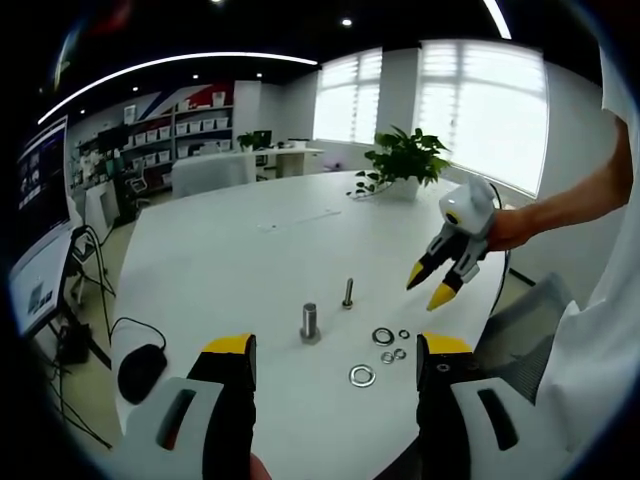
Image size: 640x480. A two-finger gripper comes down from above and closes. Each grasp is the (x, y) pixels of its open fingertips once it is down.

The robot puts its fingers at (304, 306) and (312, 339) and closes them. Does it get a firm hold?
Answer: Yes

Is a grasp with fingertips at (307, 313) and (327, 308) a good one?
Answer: No

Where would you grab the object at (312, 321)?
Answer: [[296, 322], [323, 322]]

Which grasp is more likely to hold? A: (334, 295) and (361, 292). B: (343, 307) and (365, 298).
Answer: A

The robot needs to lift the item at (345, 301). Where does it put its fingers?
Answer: [[332, 294], [363, 293]]

